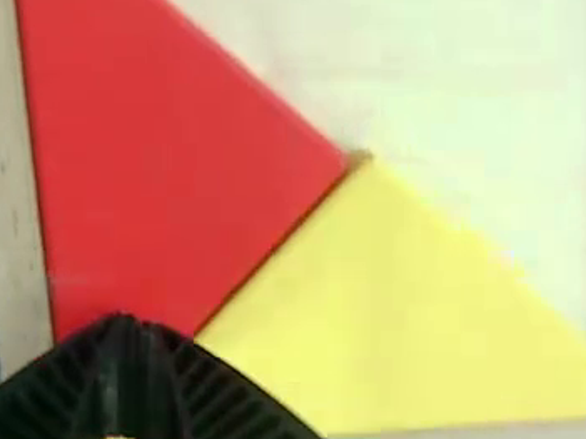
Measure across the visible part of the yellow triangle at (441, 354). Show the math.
Actual size: about 3.6 cm
Edge pixels: (370, 433), (519, 270)
Size in the image = sqrt((519 - 370)^2 + (433 - 270)^2) = 221 px
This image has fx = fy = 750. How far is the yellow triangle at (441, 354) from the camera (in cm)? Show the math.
Distance = focal length * actual size / size in the image = 750 * 3.6 / 221 = 12.2 cm
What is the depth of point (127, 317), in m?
0.12
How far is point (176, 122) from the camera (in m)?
0.11
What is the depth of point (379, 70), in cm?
12.1
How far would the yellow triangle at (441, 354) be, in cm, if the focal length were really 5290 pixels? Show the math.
Distance = focal length * actual size / size in the image = 5290 * 3.6 / 221 = 86.2 cm
